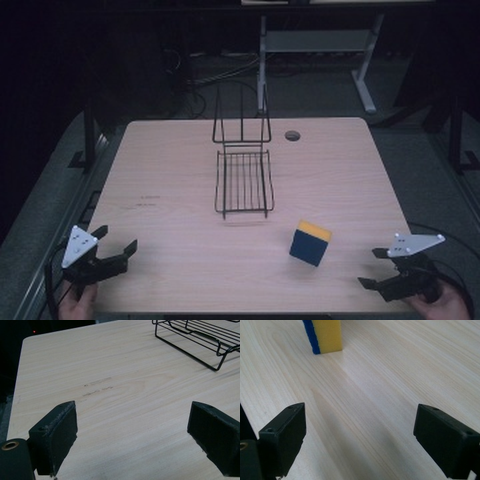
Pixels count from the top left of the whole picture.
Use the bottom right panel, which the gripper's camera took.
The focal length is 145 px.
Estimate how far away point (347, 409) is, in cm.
14.1
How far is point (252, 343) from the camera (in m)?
0.184
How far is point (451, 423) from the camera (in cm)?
6.8
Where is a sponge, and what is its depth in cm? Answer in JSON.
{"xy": [327, 335], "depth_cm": 14.7}
